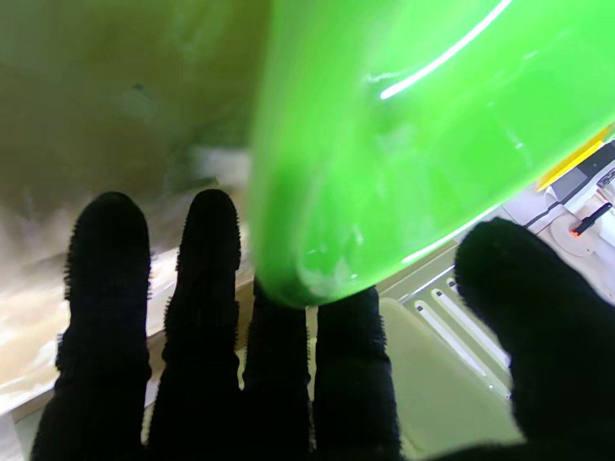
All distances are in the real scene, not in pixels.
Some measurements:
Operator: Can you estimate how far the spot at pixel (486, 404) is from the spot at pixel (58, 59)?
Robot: 7.9 inches
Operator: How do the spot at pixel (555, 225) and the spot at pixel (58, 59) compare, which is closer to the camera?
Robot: the spot at pixel (58, 59)
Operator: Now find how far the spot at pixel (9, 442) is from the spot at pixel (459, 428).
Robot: 10.8 inches
